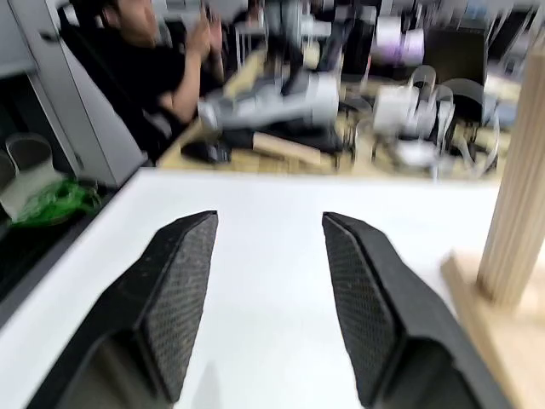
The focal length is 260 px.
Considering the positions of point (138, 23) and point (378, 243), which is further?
point (138, 23)

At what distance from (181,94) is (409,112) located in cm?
68.3

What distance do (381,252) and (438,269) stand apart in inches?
12.61

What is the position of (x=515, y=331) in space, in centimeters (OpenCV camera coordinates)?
(22.2, 11.0, 23.3)

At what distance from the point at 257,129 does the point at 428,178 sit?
36.7 cm

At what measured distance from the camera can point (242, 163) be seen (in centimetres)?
54.3

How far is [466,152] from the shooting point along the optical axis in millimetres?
606

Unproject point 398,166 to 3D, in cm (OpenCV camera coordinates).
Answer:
(26.7, -9.2, 54.3)

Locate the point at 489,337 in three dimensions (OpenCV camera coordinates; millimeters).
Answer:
(195, 114, 230)

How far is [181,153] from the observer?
570 mm

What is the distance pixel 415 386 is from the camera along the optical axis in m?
0.054

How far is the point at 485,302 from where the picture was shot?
25.2 centimetres

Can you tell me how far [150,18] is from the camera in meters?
0.856

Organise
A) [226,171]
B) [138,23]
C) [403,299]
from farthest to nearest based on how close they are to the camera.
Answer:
1. [138,23]
2. [226,171]
3. [403,299]

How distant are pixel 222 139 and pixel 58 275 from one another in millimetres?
371

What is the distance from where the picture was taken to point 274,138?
54.5 cm

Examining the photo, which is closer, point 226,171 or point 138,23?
point 226,171

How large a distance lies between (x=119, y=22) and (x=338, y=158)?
84.5 cm

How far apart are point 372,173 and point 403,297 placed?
0.521 meters

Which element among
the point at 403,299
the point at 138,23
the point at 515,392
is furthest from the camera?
the point at 138,23

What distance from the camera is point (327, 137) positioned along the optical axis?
1.825 feet

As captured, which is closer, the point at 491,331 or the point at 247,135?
the point at 491,331

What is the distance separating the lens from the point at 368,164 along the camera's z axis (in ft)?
1.836
